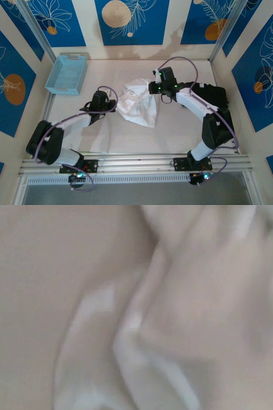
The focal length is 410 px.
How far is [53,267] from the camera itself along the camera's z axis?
20.3 centimetres

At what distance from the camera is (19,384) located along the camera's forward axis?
0.582 ft

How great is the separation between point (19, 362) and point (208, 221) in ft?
0.418

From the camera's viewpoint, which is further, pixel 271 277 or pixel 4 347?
pixel 271 277

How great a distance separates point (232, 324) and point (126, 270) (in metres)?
0.062

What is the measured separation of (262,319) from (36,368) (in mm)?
115

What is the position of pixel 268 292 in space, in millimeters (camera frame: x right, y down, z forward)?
(72, -8, 218)

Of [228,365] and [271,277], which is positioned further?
[271,277]

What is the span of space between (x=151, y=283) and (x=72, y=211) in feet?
0.184

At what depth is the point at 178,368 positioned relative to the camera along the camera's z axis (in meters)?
0.192

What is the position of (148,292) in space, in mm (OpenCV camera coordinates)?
(6, -7, 207)

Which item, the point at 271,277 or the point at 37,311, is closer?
the point at 37,311

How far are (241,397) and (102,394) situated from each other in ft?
0.216

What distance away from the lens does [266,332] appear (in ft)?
0.679

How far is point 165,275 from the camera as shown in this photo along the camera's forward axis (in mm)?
213

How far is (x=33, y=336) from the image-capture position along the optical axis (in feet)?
0.614

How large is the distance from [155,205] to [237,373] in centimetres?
10.3

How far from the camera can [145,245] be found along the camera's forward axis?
223 millimetres

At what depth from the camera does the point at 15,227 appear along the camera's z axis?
0.206m

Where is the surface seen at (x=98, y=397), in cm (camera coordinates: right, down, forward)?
(-1.7, 4.0, 18.4)

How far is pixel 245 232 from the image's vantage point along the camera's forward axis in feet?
0.767
